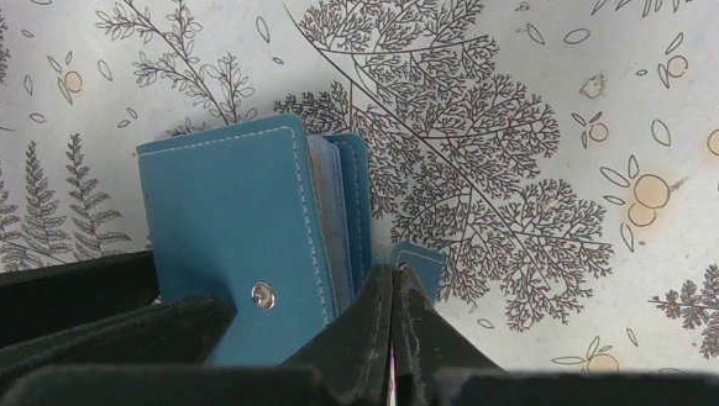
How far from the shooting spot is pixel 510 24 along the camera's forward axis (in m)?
0.16

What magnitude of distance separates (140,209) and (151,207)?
24mm

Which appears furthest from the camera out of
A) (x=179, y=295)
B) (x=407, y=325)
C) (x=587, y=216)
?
(x=179, y=295)

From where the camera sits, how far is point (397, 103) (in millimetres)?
173

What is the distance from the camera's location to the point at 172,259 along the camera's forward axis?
18.3cm

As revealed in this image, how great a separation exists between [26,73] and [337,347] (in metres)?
0.18

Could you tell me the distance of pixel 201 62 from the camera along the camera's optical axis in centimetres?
18.8

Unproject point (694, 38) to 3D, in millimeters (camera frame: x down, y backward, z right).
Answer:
(-48, -149, 97)

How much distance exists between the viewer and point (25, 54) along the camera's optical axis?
0.674 ft

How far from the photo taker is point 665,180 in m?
0.16

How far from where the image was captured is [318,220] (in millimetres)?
150

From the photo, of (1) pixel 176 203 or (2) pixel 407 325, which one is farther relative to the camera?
(1) pixel 176 203

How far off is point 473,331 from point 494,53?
91 millimetres

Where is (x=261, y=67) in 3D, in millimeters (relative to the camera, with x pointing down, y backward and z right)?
(-46, -183, -33)

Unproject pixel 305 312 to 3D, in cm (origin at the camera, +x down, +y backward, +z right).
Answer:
(3.2, -15.7, -1.5)

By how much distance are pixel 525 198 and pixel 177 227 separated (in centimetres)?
11.3

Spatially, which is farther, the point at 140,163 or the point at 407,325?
the point at 140,163

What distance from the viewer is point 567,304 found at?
170 mm

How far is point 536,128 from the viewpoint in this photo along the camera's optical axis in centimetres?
16.4

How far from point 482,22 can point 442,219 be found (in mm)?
63

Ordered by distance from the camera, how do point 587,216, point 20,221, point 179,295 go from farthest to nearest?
1. point 20,221
2. point 179,295
3. point 587,216

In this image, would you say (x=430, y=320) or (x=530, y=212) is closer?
(x=430, y=320)

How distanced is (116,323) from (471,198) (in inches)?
4.32
